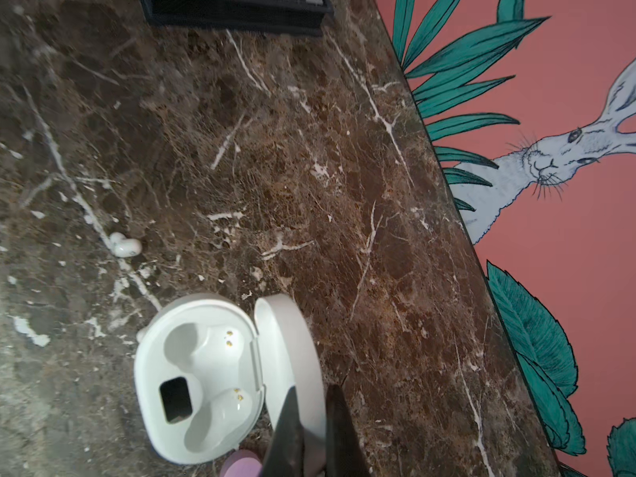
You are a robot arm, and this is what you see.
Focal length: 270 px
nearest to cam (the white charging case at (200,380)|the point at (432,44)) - the white charging case at (200,380)
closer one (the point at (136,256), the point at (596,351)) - the point at (136,256)
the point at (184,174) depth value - 29.4 cm
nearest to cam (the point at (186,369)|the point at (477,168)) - the point at (186,369)
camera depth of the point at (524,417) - 44.3 cm
